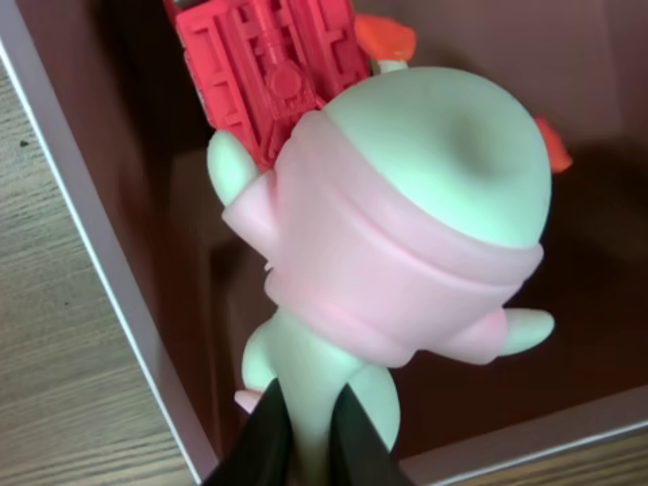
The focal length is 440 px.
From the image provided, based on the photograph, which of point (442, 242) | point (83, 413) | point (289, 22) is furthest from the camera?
point (83, 413)

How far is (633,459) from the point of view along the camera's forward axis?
22.4cm

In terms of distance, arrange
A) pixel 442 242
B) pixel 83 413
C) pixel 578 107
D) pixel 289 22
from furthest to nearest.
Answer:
pixel 83 413 > pixel 578 107 > pixel 289 22 > pixel 442 242

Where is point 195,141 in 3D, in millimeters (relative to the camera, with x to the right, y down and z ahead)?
(-54, -42, 181)

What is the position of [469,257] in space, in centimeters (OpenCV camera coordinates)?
(2.5, 0.2, 7.6)

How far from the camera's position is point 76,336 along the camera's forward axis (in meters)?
0.199

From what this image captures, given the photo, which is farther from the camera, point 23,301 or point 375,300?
point 23,301

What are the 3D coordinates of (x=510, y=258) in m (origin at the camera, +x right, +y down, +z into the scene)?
(0.033, 0.003, 0.078)

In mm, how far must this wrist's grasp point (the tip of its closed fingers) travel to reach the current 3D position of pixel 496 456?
58

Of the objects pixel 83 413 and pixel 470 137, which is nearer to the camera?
pixel 470 137

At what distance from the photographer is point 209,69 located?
112 millimetres

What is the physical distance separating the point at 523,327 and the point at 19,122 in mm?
202

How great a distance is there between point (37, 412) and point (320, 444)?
0.194 m

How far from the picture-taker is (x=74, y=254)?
192 mm

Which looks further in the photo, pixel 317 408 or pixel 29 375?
pixel 29 375

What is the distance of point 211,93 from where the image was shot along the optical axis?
0.370 feet

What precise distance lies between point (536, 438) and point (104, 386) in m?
0.184

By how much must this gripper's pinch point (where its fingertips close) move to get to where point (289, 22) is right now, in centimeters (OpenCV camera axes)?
(-0.6, -8.9, 1.4)

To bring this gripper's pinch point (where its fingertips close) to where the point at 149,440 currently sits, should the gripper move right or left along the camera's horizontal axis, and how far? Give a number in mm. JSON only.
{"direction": "left", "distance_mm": 83}

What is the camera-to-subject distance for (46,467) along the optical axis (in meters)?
0.213

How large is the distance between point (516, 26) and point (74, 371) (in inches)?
9.71

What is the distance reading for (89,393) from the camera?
20.6cm

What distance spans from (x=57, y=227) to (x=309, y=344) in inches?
6.29

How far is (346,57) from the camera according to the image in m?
0.118

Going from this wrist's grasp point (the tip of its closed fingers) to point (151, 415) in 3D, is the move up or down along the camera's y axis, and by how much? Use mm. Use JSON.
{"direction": "down", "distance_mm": 49}

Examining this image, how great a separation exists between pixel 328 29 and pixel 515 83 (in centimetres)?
10.3

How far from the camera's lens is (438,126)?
0.080m
